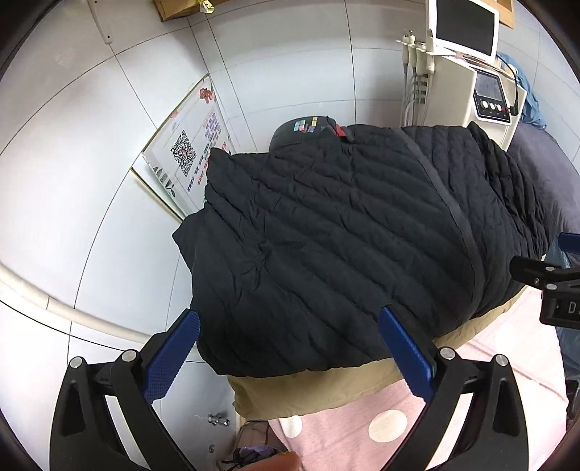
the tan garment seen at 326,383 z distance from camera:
182 millimetres
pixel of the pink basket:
Not in the image
